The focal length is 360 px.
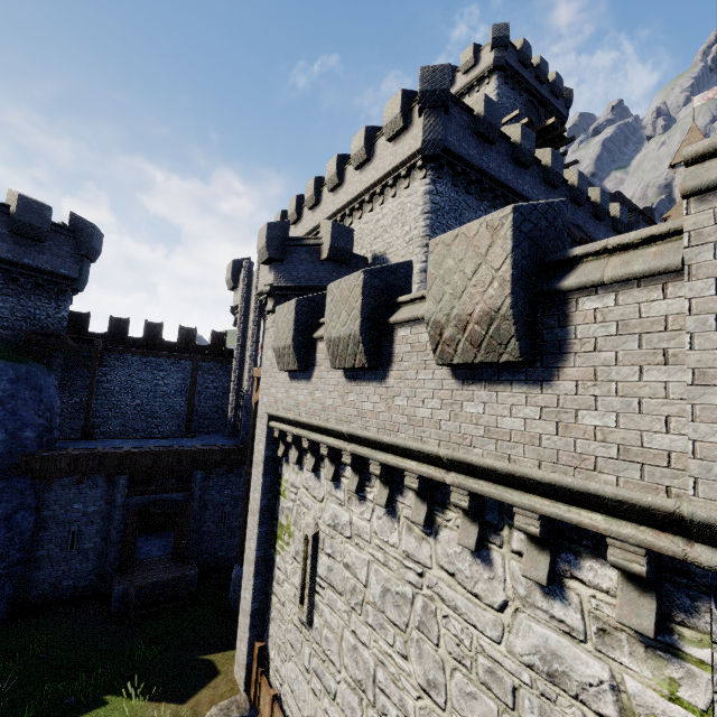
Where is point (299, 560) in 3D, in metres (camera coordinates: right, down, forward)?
(-1.56, 5.38, 9.53)

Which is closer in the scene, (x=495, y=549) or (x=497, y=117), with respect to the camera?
(x=495, y=549)

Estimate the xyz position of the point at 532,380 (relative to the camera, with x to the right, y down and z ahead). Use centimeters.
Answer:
(205, 26, 421)

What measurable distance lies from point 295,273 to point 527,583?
16.5m

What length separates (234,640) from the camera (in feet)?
41.8

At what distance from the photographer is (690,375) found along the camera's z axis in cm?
303

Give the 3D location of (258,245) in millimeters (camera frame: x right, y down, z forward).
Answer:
(-5297, -5948, 18938)

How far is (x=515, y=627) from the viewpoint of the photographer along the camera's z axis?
4.57 m

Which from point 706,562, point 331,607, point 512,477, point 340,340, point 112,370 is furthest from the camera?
point 112,370

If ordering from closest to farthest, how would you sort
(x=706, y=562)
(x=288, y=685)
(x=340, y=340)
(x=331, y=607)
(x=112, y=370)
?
1. (x=706, y=562)
2. (x=340, y=340)
3. (x=331, y=607)
4. (x=288, y=685)
5. (x=112, y=370)

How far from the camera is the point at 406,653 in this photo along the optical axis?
6.07 metres

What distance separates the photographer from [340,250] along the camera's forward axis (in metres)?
17.8

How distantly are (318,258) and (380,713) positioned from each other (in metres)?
16.6

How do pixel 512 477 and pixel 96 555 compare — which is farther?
pixel 96 555

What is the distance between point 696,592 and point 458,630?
317cm

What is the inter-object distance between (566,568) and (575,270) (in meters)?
3.41

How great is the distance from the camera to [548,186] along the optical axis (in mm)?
20844

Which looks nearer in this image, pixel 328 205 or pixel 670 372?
pixel 670 372

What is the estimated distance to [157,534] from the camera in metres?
19.1

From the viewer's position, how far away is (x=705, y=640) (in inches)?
125

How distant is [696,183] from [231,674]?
15.6 m

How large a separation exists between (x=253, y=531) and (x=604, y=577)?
9.87 meters

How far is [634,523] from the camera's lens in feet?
11.1
